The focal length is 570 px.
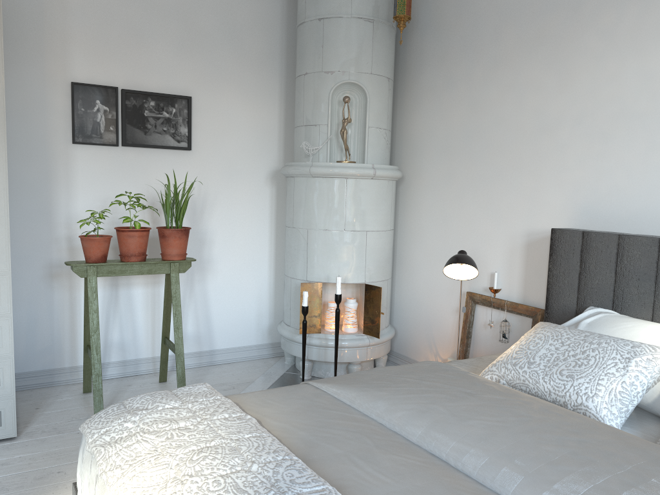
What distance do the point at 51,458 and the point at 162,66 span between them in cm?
227

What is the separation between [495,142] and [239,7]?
1.86m

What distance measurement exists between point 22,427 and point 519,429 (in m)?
2.41

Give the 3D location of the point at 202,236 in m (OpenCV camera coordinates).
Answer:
(-0.83, -0.14, 3.73)

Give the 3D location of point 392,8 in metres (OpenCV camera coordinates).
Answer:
(0.37, -1.50, 3.44)

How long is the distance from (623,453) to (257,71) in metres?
3.20

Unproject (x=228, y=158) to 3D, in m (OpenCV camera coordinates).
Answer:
(-0.67, -0.65, 3.75)

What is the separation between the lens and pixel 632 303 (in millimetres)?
2298

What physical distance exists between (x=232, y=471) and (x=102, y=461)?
0.36m

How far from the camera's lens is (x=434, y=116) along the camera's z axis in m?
3.53

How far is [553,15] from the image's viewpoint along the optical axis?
9.09 feet

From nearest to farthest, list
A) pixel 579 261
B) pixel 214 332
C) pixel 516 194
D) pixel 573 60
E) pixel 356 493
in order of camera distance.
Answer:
pixel 356 493 → pixel 579 261 → pixel 573 60 → pixel 516 194 → pixel 214 332

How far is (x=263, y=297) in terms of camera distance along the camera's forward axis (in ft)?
13.1

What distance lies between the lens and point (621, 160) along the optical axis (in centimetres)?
250

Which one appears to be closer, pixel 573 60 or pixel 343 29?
pixel 573 60

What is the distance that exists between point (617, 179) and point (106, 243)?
2470 mm

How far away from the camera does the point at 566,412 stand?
156 centimetres

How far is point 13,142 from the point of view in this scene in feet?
10.2

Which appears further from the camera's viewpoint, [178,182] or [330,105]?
[178,182]

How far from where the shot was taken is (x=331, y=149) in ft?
11.3

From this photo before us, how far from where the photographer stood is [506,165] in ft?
10.0

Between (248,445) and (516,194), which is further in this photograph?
(516,194)

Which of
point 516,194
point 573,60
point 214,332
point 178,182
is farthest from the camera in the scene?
point 214,332
